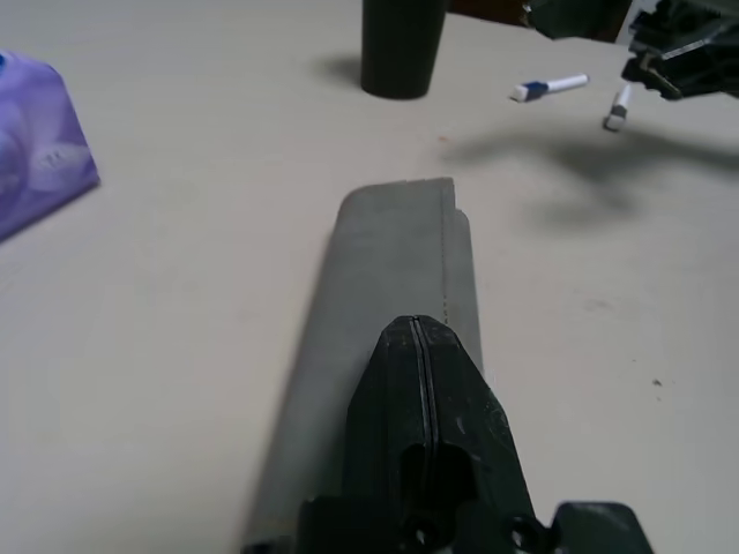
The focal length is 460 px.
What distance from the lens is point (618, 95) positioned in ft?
1.387

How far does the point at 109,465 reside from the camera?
0.447 feet

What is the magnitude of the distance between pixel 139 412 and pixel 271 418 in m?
0.045

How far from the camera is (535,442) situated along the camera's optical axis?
6.01 inches

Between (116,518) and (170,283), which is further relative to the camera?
(170,283)

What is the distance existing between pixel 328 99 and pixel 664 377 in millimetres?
303

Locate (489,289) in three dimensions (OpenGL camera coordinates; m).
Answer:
(0.054, -0.005, -0.210)

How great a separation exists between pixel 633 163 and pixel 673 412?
0.716ft

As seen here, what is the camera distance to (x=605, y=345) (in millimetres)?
189

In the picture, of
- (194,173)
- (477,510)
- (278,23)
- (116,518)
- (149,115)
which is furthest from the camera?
(278,23)

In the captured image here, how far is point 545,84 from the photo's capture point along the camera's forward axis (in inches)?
16.20

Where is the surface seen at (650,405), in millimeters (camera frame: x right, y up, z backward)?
(103, -47, -167)

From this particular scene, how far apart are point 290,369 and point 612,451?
11.4 cm

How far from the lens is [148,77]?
37.2 centimetres

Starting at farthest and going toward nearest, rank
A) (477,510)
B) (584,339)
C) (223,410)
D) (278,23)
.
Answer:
(278,23) → (584,339) → (223,410) → (477,510)

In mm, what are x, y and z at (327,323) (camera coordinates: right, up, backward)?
(-14, -14, -146)

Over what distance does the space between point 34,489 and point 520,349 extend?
0.555 ft

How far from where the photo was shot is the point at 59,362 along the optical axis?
16.2cm

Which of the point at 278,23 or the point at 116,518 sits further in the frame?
the point at 278,23

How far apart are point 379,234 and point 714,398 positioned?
0.142 metres

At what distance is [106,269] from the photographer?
200 millimetres

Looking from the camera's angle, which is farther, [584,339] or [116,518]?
[584,339]

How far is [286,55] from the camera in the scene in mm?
443
